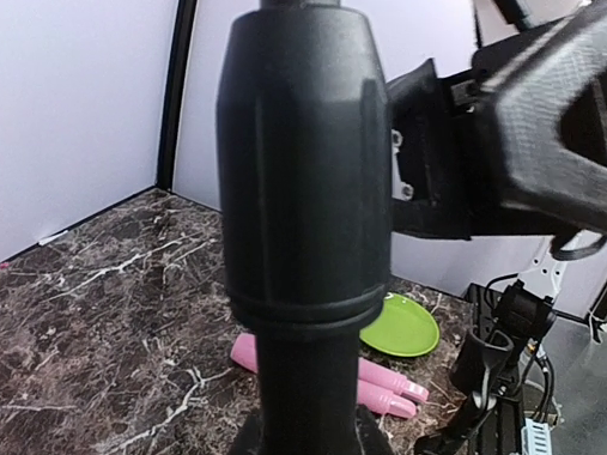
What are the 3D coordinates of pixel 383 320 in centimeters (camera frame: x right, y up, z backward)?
(12.4, -14.4, -61.9)

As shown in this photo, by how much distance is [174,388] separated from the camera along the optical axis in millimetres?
437

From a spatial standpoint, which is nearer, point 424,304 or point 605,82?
point 605,82

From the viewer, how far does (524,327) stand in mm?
501

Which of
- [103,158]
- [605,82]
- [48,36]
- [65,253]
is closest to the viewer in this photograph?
[605,82]

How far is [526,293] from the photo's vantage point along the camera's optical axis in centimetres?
50.0

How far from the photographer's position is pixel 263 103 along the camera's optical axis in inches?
1.73

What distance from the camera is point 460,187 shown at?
14.8cm

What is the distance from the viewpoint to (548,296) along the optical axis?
1.570 ft

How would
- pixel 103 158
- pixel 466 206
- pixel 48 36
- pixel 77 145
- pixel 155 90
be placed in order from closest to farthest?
pixel 466 206, pixel 48 36, pixel 77 145, pixel 103 158, pixel 155 90

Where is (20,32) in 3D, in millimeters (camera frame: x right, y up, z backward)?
(-407, 274, -446)

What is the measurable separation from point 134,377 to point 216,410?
0.340ft

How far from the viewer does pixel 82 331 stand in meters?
0.468

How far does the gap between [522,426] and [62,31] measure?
35.08 inches

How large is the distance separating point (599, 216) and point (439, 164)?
85 millimetres

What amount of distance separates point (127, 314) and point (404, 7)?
0.668 m

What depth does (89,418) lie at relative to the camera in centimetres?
36.6

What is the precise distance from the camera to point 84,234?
657mm

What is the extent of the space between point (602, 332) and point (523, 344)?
1.150 feet

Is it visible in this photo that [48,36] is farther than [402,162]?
Yes

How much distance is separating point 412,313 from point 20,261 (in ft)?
2.082

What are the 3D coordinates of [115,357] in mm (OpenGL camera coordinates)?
(-228, -161, -451)

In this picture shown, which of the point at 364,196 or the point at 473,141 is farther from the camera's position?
the point at 473,141
